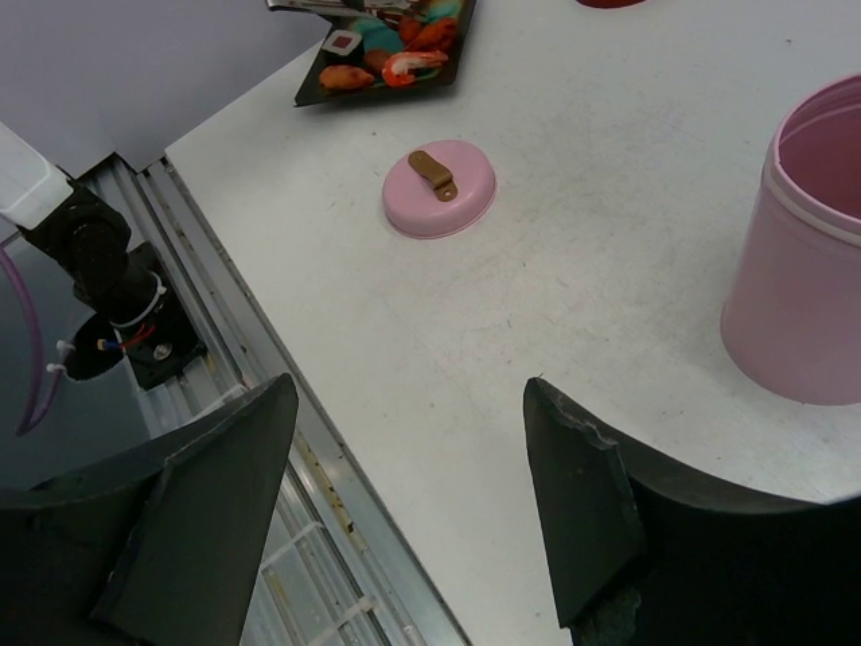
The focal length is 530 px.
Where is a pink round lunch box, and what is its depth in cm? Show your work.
Position in the image: (437, 191)
Edges: (388, 215), (489, 164)
Span in the image = sqrt((489 - 388)^2 + (215 - 164)^2) = 113 px
Physical span: about 10.3 cm
Distance = focal length * physical span / span in the image = 530 * 10.3 / 113 = 48.3 cm
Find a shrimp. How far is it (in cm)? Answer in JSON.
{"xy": [396, 73], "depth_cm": 58.5}
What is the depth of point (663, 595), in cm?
6.5
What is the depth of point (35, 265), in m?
0.666
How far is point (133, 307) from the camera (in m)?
0.506
